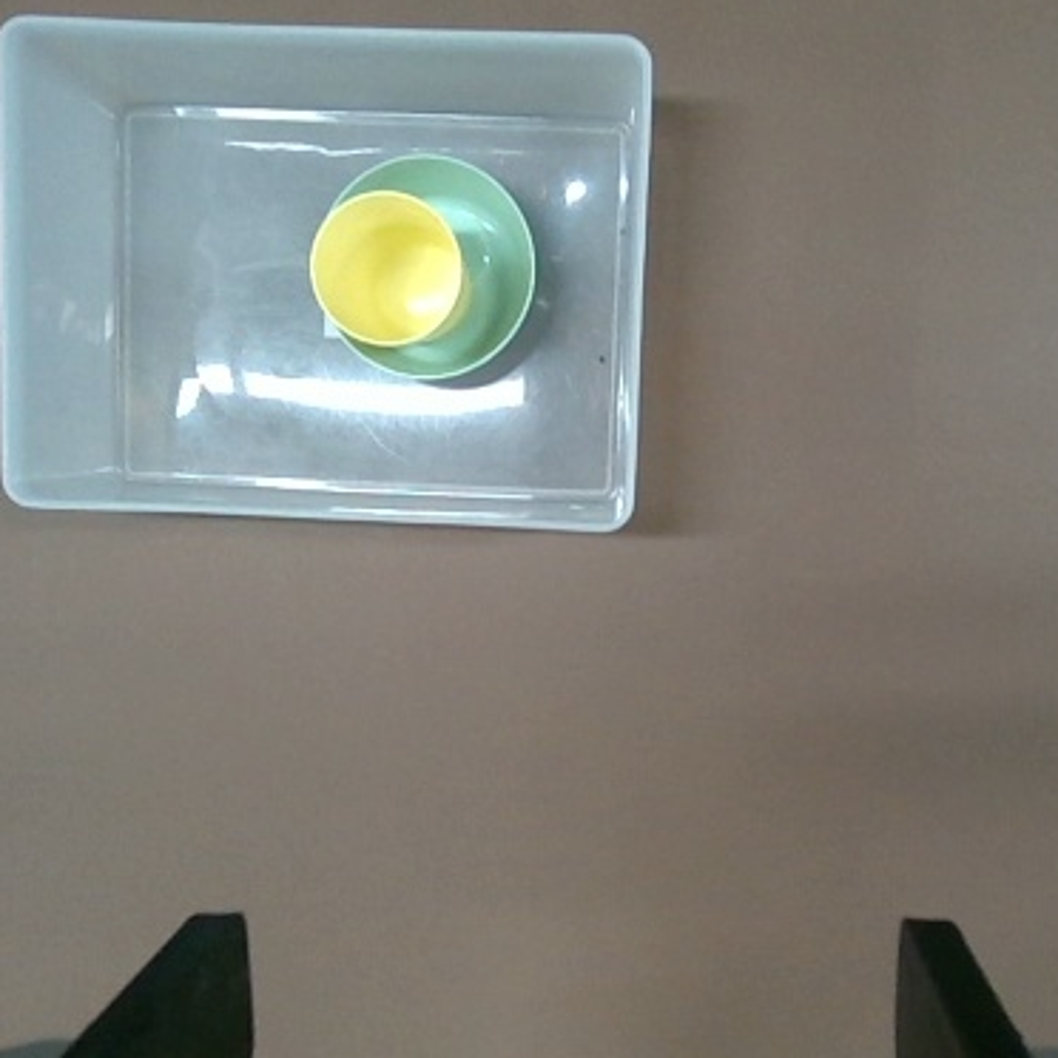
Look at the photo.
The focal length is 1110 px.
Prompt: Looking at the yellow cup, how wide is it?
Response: 7.5 cm.

